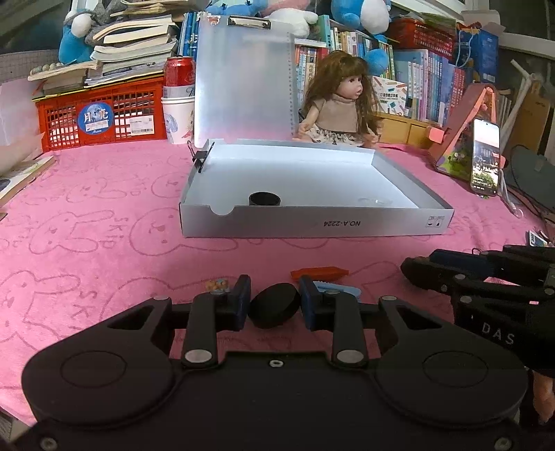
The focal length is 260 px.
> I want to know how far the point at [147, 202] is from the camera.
The camera is 28 cm from the point at [147, 202].
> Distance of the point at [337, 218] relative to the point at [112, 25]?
Best guess: 60 cm.
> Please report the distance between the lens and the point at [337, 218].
Depth: 24 cm.
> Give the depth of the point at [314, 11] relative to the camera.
Around 55 cm.
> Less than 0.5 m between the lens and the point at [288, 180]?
Yes.
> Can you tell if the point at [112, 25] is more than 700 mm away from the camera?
No.
